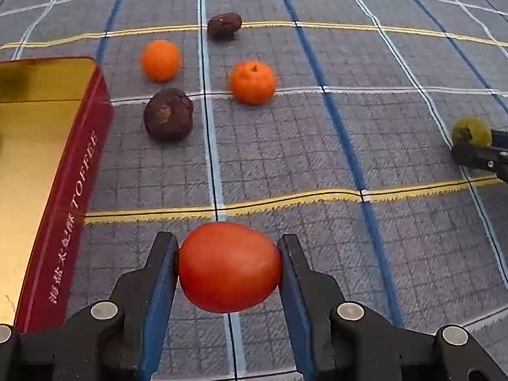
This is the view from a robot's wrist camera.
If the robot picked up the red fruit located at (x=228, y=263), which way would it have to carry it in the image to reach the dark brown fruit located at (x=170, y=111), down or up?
up

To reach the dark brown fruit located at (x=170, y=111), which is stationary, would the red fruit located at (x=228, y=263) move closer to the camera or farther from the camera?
farther

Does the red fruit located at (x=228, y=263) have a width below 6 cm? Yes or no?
yes

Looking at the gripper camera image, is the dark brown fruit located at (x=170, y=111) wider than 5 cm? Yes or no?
no

